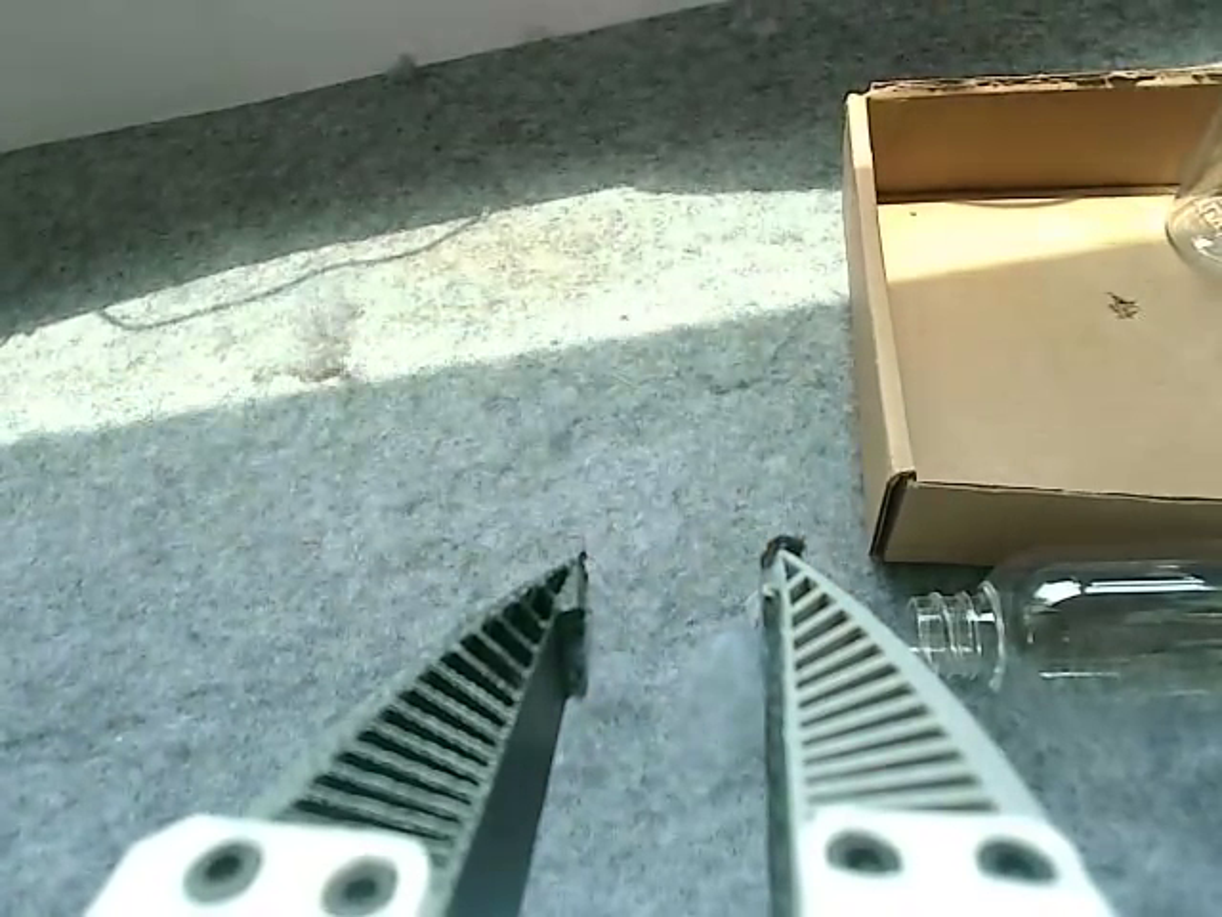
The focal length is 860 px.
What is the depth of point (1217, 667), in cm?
19.3
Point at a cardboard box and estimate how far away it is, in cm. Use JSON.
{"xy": [1037, 335], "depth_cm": 26.4}
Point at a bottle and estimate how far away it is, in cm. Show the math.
Position in the image: (1096, 616)
Edges: (1065, 551), (1065, 679)
Apparent size = 679 − 551 = 128 px
Real size ≈ 2.8 cm
Depth = focal length × real size / apparent size = 860 × 2.8 / 128 = 18.8 cm
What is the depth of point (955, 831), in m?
0.075
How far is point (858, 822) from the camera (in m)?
0.075
